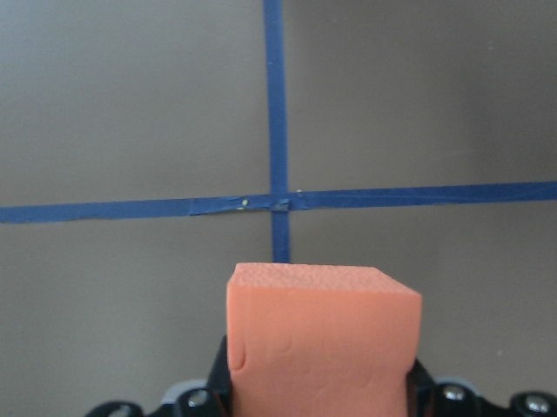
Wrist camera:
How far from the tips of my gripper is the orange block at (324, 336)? 0.047 m from the fingertips.
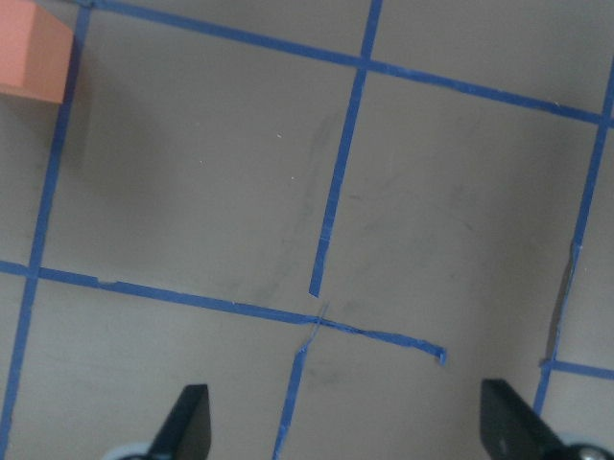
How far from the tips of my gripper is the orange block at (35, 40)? 0.335 m from the fingertips.
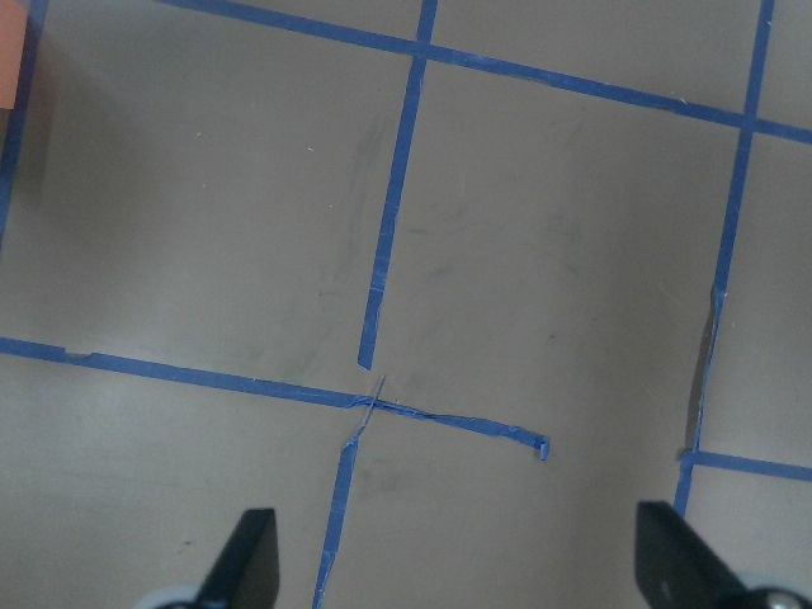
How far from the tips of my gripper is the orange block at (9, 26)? 0.394 m from the fingertips.
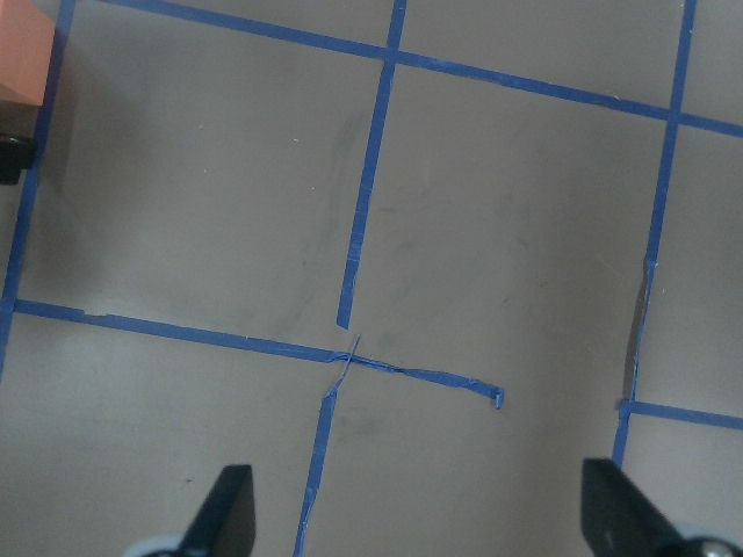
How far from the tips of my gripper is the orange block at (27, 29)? 0.395 m from the fingertips.
